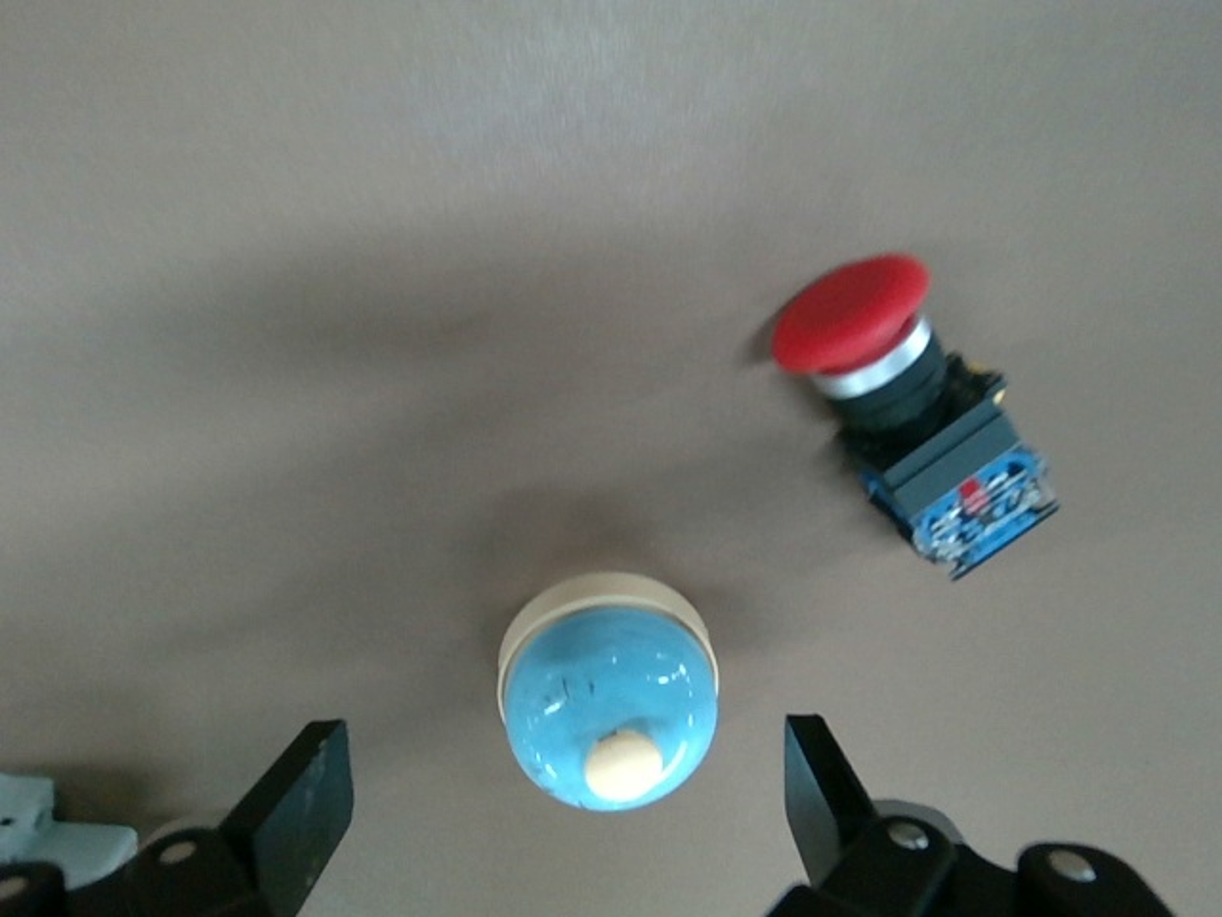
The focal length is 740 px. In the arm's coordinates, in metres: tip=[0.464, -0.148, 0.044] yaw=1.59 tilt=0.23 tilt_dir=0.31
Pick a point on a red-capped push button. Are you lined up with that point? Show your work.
Red-capped push button: pixel (842, 325)
Where the gripper would land: (564, 658)
Gap right in the picture ~ 0.064 m
Gap up in the picture ~ 0.085 m
Picture right, in the arm's axes = (cos(yaw), sin(yaw)) = (cos(1.59), sin(1.59)) = (-0.019, 1.000)
Picture up, in the arm's axes = (-sin(yaw), cos(yaw)) = (-1.000, -0.019)
Move = gap right * picture right + gap up * picture up = 0.064 * (-0.019, 1.000) + 0.085 * (-1.000, -0.019) = (-0.086, 0.062) m
Target = tip + move = (0.464, -0.148) + (-0.086, 0.062) = (0.378, -0.086) m
Distance to move = sqrt((-0.086)**2 + 0.062**2) = 0.106 m
Lined up (within 0.02 m)? 0.106 >= 0.02, so no
